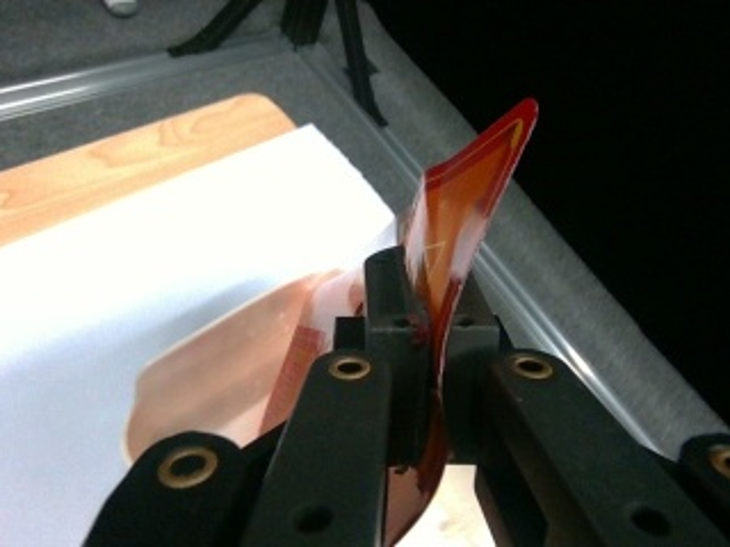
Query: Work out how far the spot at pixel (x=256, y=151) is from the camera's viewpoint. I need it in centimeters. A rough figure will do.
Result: 40
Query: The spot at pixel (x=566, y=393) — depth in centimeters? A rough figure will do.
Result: 7
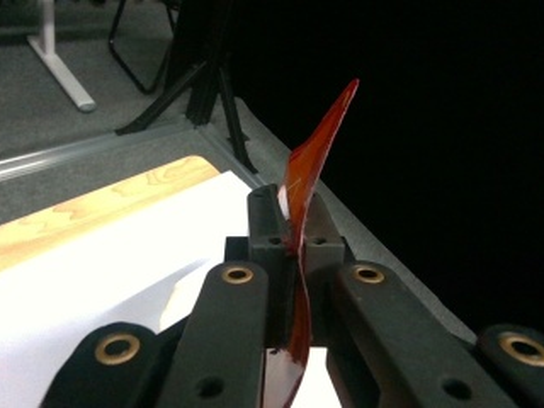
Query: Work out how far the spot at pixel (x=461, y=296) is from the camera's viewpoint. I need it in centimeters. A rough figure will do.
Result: 129
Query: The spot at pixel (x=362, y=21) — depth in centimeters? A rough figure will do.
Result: 117
